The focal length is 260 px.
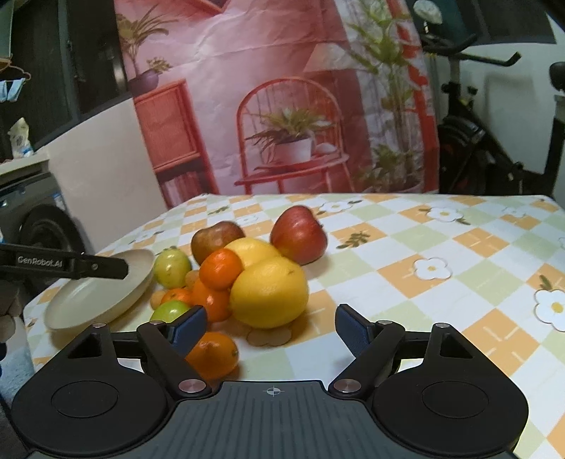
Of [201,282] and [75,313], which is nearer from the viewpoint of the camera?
[201,282]

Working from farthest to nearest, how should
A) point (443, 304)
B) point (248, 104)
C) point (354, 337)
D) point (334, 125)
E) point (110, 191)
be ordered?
point (110, 191)
point (334, 125)
point (248, 104)
point (443, 304)
point (354, 337)

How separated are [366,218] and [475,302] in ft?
0.709

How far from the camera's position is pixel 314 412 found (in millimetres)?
49

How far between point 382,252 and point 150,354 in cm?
25.9

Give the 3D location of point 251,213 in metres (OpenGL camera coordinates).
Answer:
(-0.035, 0.062, -0.491)

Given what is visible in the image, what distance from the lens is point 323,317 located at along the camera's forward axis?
0.210m

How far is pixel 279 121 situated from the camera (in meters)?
0.892

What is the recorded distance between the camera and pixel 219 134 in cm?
87.4

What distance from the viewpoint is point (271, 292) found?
0.609 feet

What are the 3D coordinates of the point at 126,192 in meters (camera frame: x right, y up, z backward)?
(-0.717, 0.272, -1.165)

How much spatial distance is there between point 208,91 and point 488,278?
3.098 ft

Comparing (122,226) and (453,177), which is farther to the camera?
(122,226)

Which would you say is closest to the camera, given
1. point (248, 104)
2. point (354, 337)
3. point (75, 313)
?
point (354, 337)

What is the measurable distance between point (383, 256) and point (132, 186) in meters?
1.242

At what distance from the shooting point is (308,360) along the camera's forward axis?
174 mm

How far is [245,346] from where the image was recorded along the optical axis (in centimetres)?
20.0

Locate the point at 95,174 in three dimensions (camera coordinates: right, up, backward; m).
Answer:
(-0.888, 0.368, -1.093)

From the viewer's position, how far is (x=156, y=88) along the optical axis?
2.477 ft

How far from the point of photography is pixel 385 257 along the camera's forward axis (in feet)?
0.858

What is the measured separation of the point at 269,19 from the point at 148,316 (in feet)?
3.387

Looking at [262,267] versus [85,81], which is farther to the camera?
[85,81]

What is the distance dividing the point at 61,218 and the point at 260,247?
126.7 cm
